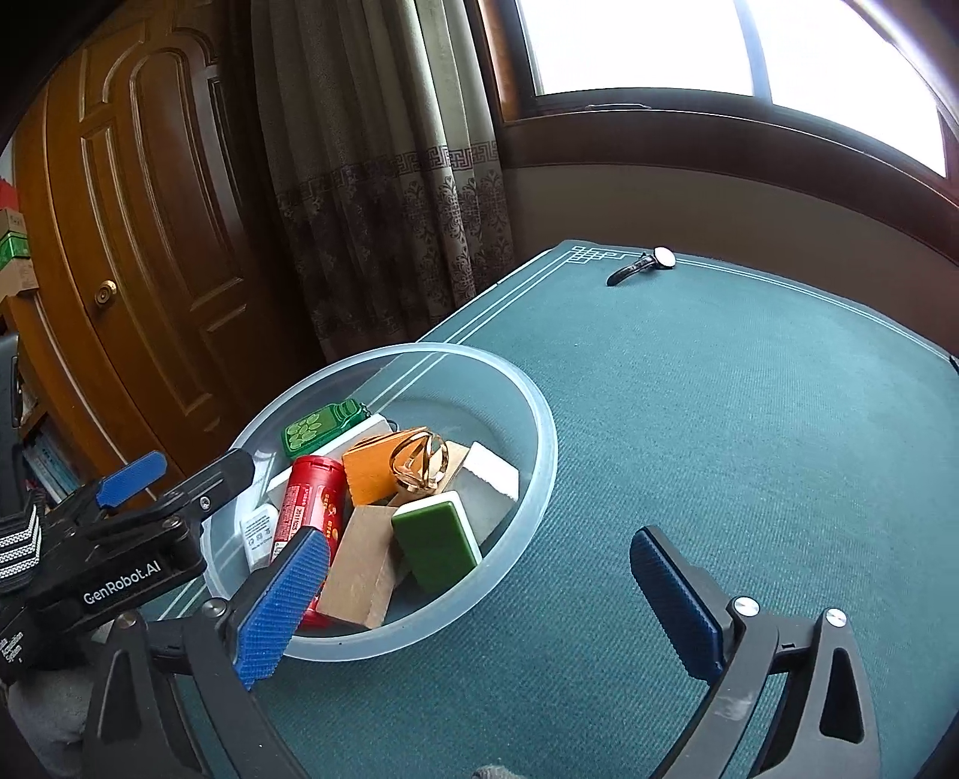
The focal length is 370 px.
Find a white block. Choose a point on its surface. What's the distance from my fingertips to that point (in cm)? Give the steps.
Where the fingertips would meet: at (485, 522), depth ~ 12.9 cm
White block: at (487, 482), depth ~ 16.4 cm
Ahead = object depth - fingertip depth = 16.4 - 12.9 = 3.5 cm
Right of the fingertips ~ 0.1 cm
Down from the fingertips ~ -0.9 cm
Total distance = sqrt(ahead**2 + right**2 + down**2) = sqrt(3.5**2 + 0.1**2 + (-0.9)**2) = 3.6 cm
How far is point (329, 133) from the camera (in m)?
0.594
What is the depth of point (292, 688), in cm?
12.9
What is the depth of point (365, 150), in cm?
65.8
